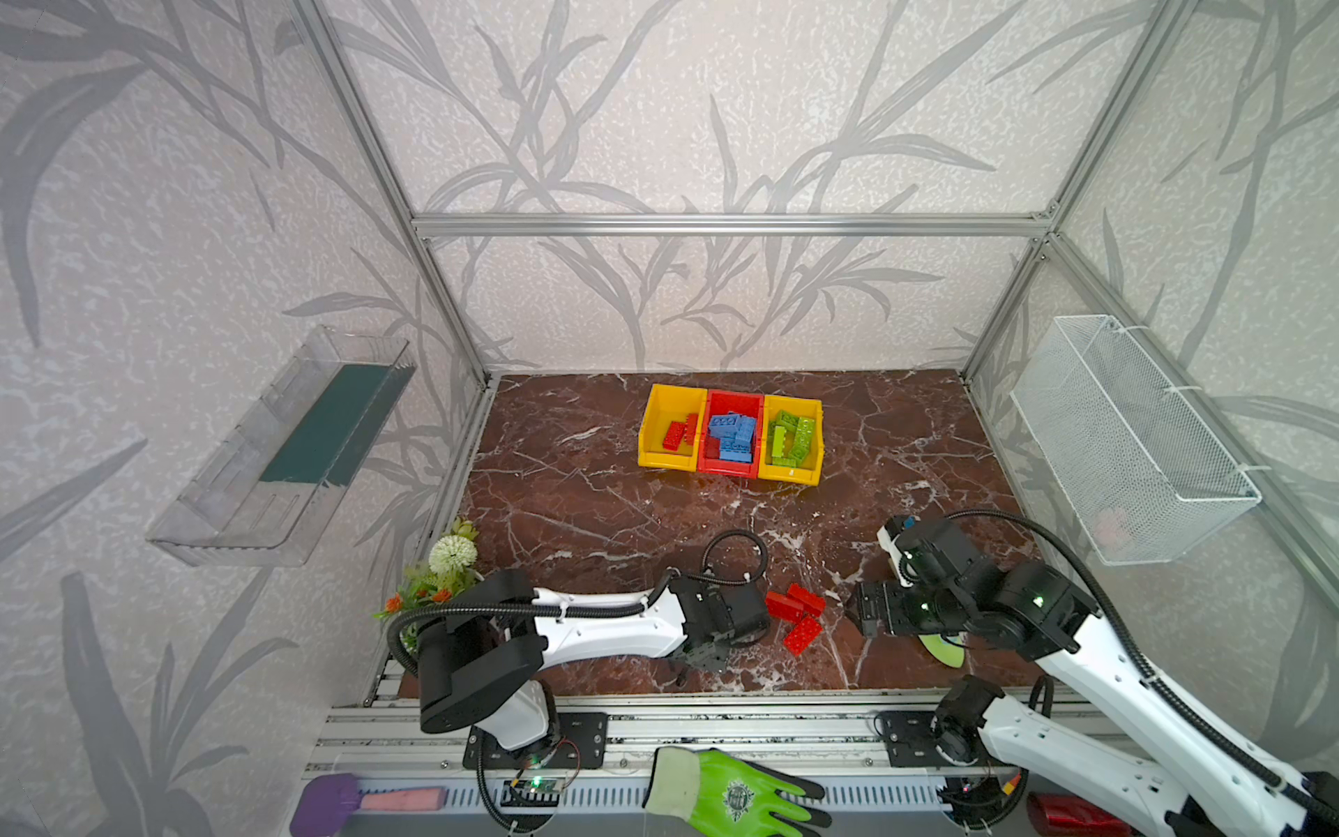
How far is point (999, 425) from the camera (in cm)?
117.2
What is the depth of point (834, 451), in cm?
109.4
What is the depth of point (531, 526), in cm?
97.8
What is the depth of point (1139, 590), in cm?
79.9
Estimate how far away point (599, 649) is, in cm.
50.0
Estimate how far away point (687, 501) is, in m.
1.01
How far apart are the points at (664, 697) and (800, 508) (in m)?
0.41
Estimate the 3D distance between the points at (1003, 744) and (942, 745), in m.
0.14
